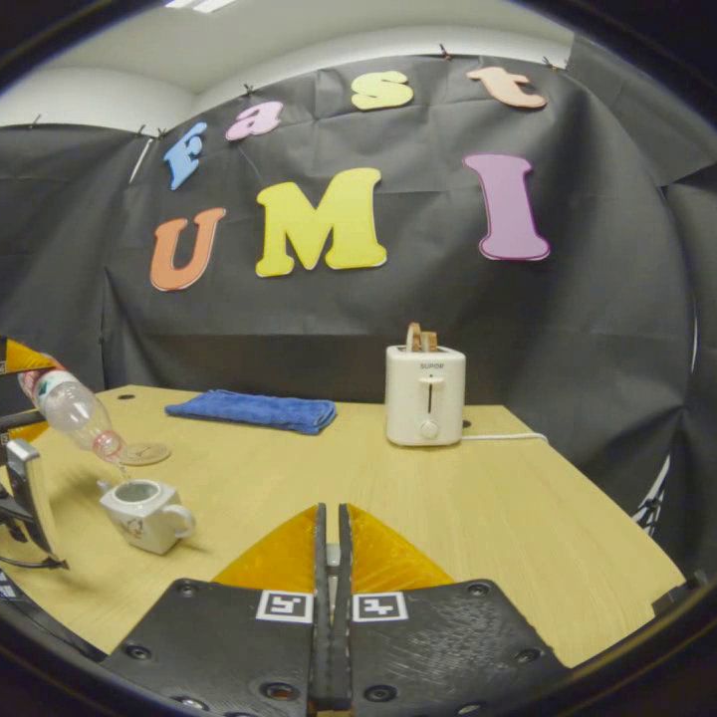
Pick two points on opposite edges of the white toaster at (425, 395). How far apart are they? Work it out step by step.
Physical size ~ 12.2 cm
Opposite edges: (386, 394), (463, 397)
Size in pixels = sqrt((463 - 386)**2 + (397 - 394)**2) = 77 px
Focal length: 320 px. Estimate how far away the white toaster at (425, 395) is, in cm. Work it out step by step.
Distance = focal length * physical size / size in pixels = 320 * 12.2 / 77 = 50.7 cm
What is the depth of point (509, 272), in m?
0.567
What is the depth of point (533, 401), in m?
0.611
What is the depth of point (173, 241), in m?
0.907
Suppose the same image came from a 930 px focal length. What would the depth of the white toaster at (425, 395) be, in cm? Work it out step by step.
Distance = focal length * physical size / size in pixels = 930 * 12.2 / 77 = 147.4 cm
